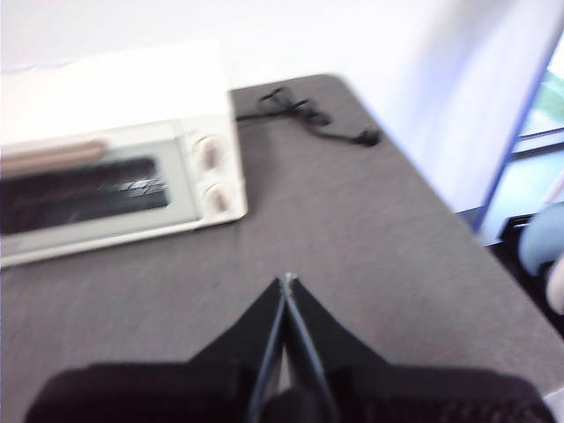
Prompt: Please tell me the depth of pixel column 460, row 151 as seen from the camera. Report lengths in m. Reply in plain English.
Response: Pixel column 460, row 151 is at a depth of 1.295 metres.

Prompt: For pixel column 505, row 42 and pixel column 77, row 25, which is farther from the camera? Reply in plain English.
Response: Between pixel column 505, row 42 and pixel column 77, row 25, the greater distance from the camera belongs to pixel column 505, row 42.

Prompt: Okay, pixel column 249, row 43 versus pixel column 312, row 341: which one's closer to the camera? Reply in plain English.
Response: Between pixel column 312, row 341 and pixel column 249, row 43, the nearer to the camera turns out to be pixel column 312, row 341.

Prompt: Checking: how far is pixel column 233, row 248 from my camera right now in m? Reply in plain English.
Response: In this image, the depth of pixel column 233, row 248 is roughly 0.575 metres.

